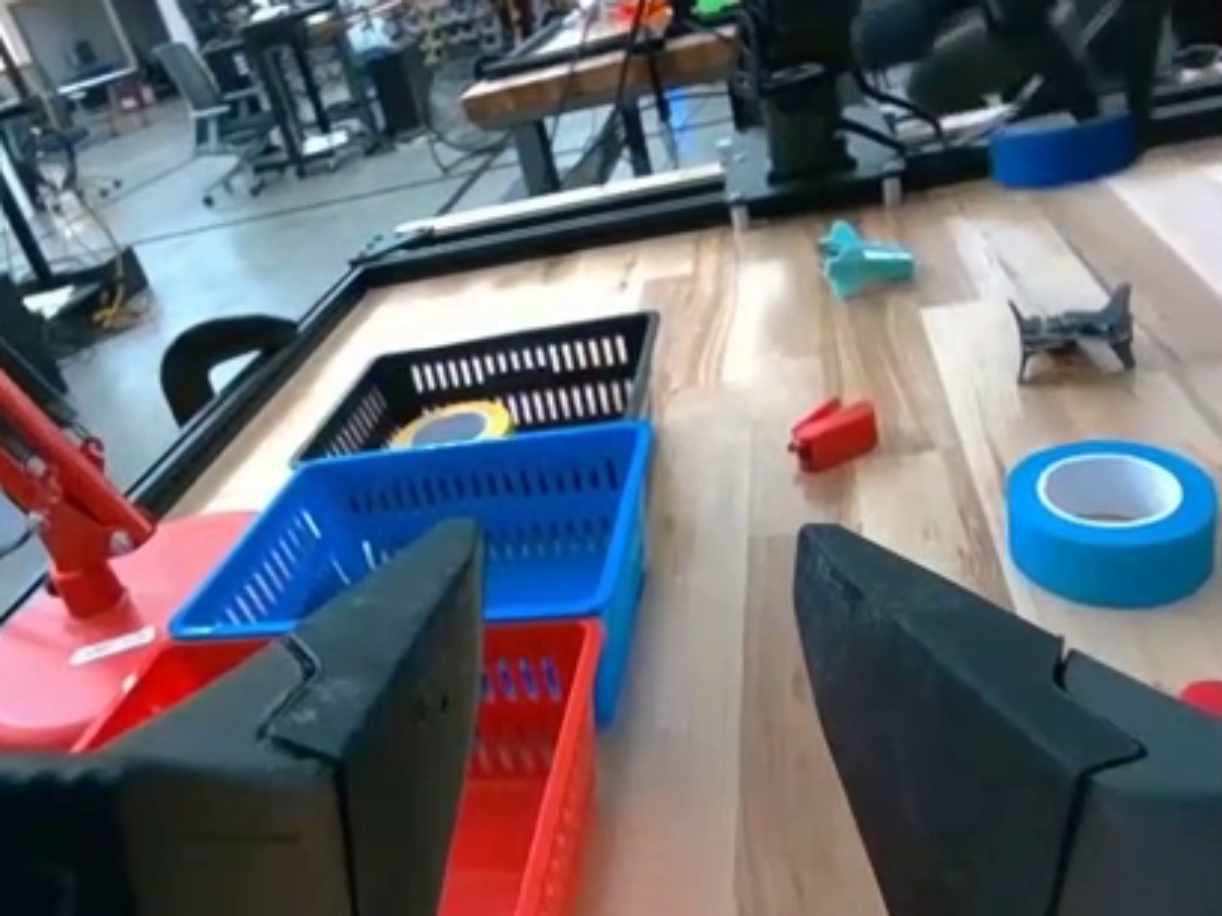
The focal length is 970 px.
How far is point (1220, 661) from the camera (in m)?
0.282
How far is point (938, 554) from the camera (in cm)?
35.6
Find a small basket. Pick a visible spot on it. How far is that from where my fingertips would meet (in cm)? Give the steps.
Where the fingertips would meet: at (650, 586), depth: about 11.0 cm
Small basket: at (563, 373), depth: about 48.8 cm
Ahead = object depth - fingertip depth = 48.8 - 11.0 = 37.8 cm
Right of the fingertips: about -0.9 cm
Down from the fingertips: about -4.1 cm
Distance = sqrt(ahead^2 + right^2 + down^2) = sqrt(37.8^2 + (-0.9)^2 + (-4.1)^2) = 38.0 cm
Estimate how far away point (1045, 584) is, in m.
0.324
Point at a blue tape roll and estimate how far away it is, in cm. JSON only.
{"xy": [1110, 501], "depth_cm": 32.9}
